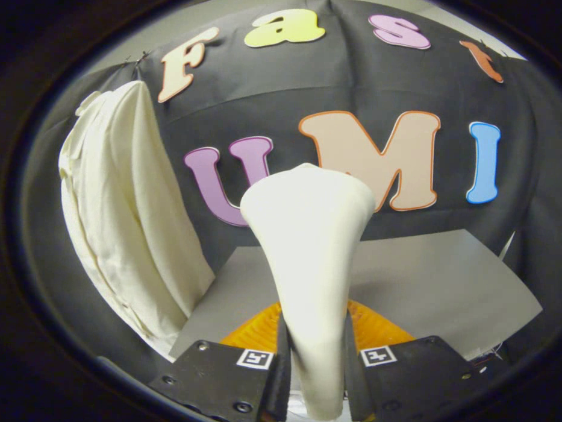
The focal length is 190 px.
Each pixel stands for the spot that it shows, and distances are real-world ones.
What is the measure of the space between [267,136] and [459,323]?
56.3 centimetres

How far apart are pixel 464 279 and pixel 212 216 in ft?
2.240

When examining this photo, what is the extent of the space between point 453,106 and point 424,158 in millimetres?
207

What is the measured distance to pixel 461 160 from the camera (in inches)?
12.83

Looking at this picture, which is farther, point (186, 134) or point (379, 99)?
point (186, 134)

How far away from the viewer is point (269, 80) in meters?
0.366

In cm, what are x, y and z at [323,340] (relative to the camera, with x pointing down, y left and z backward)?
(8.7, -2.0, -8.7)

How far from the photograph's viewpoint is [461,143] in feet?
1.005

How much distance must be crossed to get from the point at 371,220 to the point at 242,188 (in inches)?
14.23

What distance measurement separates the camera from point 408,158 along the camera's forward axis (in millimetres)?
372

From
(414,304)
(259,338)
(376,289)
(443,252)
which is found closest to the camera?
(259,338)

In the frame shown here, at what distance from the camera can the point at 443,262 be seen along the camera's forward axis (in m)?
0.269

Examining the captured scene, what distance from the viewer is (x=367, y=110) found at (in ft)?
1.145

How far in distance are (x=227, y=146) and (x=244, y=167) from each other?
0.083 metres

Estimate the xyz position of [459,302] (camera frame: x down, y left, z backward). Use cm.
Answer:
(16.4, -26.3, -16.4)

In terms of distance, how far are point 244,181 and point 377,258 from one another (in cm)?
38.7

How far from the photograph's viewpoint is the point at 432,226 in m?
0.432

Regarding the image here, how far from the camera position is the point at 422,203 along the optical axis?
41.3 centimetres

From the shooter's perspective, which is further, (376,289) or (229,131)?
(229,131)

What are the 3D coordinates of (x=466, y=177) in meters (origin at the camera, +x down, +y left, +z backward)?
(-0.116, -0.497, -0.340)

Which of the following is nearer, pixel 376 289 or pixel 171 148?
pixel 376 289

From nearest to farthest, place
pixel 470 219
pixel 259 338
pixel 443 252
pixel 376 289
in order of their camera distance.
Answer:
pixel 259 338
pixel 376 289
pixel 443 252
pixel 470 219

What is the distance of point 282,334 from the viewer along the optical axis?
9.0 cm
